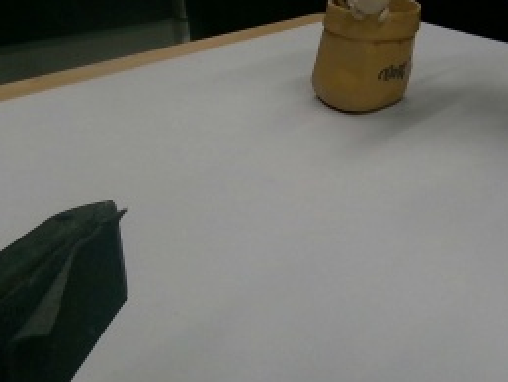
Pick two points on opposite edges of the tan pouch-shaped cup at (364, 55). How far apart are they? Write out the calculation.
True span ~ 7.3 cm
Edge pixels: (353, 112), (372, 17)
Span in the image = sqrt((372 - 353)**2 + (112 - 17)**2) = 97 px
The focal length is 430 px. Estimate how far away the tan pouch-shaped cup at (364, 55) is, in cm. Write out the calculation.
Depth = focal length * true span / span in the image = 430 * 7.3 / 97 = 32.4 cm
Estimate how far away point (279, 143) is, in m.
0.317
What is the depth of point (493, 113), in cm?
36.4
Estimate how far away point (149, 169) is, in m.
0.286
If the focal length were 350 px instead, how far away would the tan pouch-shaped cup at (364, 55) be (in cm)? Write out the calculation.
Depth = focal length * true span / span in the image = 350 * 7.3 / 97 = 26.3 cm
